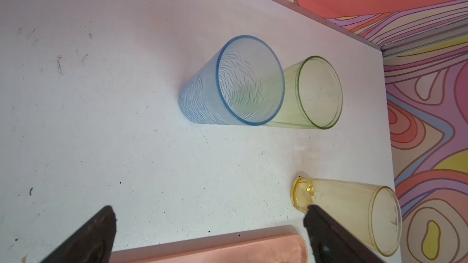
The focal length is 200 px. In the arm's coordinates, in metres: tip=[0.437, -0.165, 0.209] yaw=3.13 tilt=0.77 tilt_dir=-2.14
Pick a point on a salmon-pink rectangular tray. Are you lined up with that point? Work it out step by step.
Salmon-pink rectangular tray: pixel (248, 262)
Where the gripper would land if lowered vertically: (141, 171)
Error right in the image ~ 0.172 m
Error up in the image ~ -0.145 m
Image right, in the arm's axes = (cos(yaw), sin(yaw)) = (cos(3.13), sin(3.13)) = (-1.000, 0.012)
Image up, in the arm's axes = (-sin(yaw), cos(yaw)) = (-0.012, -1.000)
Move = error right * image right + error up * image up = 0.172 * (-1.000, 0.012) + (-0.145) * (-0.012, -1.000) = (-0.170, 0.147) m
Target = tip + move = (0.437, -0.165) + (-0.170, 0.147) = (0.267, -0.018) m
Length of the move = sqrt((-0.170)**2 + 0.147**2) = 0.225 m
Lined up (within 0.02 m)? 0.225 >= 0.02, so no
